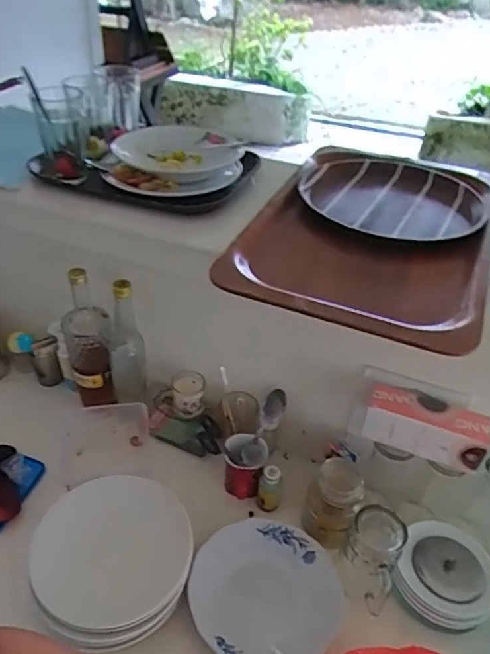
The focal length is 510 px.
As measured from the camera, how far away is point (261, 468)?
0.776 meters

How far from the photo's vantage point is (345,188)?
33.63 inches

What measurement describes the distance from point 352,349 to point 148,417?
1.214ft

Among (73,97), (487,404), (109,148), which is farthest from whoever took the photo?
(109,148)

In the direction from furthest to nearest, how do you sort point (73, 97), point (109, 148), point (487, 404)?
1. point (109, 148)
2. point (73, 97)
3. point (487, 404)

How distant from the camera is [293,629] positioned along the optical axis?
0.677 metres

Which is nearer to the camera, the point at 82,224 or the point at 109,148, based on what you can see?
the point at 82,224

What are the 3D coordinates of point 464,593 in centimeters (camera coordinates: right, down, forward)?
(29.0, 35.2, 67.4)

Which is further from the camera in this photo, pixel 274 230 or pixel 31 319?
pixel 31 319

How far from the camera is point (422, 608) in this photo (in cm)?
67.3

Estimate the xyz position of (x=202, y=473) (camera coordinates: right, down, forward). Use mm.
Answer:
(-73, 250, 856)

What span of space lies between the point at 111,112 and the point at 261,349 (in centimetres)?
46.8

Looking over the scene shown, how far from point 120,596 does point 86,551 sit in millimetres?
78

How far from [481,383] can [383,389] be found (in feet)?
0.398

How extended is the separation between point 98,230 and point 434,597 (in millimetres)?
690

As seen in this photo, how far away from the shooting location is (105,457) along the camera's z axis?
869mm

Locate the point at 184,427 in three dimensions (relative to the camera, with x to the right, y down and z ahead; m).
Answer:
(-0.103, 0.170, 0.848)

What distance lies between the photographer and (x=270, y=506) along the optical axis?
0.776 meters

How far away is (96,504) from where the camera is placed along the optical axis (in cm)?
68.8

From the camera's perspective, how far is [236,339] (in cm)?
82.2

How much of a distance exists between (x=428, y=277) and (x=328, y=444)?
30.4 cm

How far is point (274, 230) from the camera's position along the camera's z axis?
0.738 metres

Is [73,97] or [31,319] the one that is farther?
[31,319]
